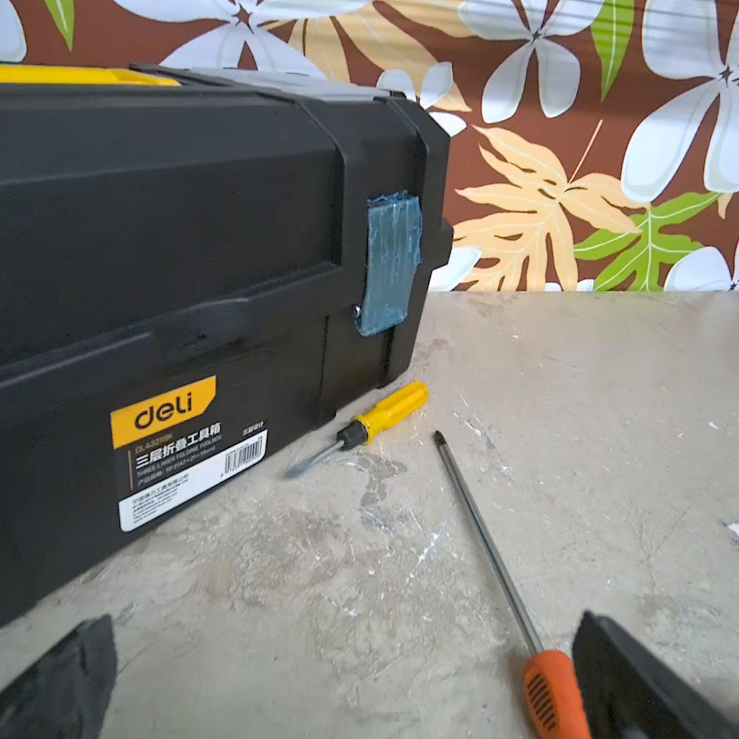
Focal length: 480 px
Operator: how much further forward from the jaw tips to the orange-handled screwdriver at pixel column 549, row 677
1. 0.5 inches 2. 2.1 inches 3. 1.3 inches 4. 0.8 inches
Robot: 2
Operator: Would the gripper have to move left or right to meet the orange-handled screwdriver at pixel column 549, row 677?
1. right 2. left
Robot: 1
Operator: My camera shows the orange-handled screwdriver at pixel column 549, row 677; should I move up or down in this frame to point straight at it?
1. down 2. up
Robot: 1
